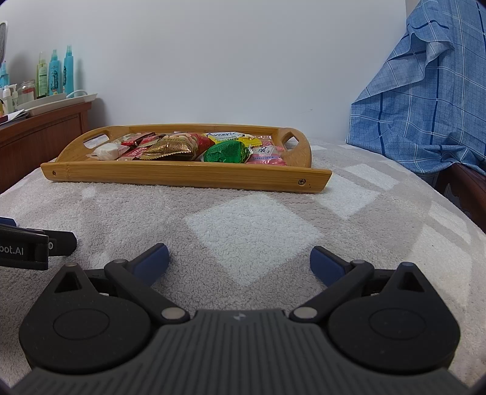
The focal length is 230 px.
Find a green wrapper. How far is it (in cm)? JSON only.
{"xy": [231, 151], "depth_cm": 24.8}
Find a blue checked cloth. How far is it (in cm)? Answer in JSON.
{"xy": [421, 114], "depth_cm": 50.2}
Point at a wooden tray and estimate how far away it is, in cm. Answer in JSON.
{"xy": [71, 165], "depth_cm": 22.4}
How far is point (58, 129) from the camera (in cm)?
43.5
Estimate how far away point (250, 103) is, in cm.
62.3
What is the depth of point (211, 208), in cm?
20.4
